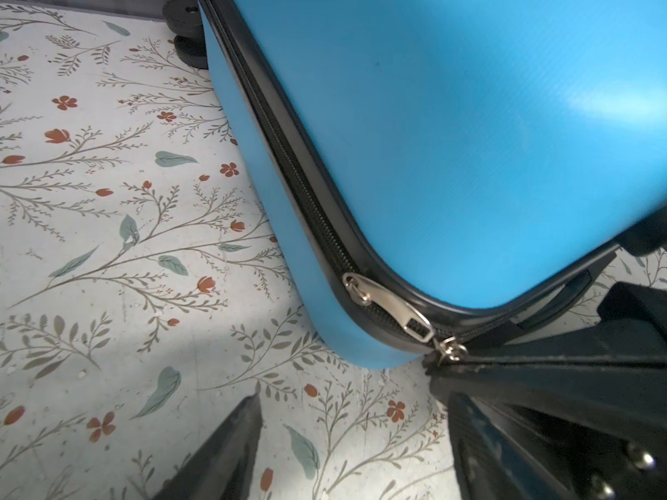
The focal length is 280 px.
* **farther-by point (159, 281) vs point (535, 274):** 11.0 cm
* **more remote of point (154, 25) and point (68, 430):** point (154, 25)
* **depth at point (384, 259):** 10.6 cm
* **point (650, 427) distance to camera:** 7.4 cm
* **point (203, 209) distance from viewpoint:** 24.0 cm
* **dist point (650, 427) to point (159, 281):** 24.7 cm
